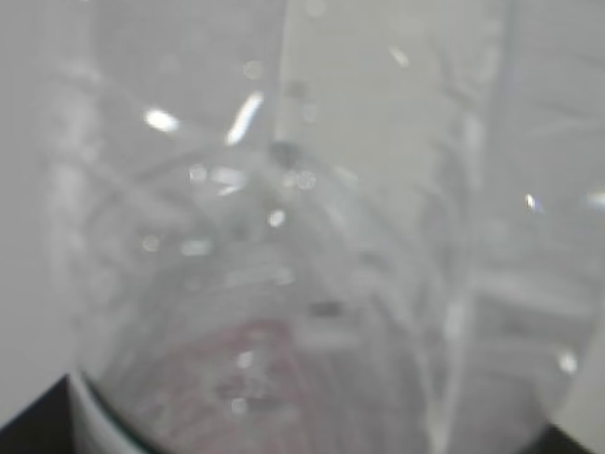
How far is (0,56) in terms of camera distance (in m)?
0.326

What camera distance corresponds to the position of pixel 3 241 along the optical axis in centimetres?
32.0

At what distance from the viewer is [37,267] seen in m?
0.321

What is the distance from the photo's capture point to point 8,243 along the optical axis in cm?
32.1

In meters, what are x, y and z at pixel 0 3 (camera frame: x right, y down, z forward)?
(-0.159, -0.118, 0.328)

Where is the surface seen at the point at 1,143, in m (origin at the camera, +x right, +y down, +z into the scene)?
(-0.155, -0.043, 0.324)

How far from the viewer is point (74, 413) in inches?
3.46

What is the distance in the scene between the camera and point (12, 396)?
12.41 inches

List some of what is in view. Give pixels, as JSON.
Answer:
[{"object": "bottle", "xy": [314, 229]}]

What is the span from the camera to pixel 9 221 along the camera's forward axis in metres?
0.321

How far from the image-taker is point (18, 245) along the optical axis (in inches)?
12.68
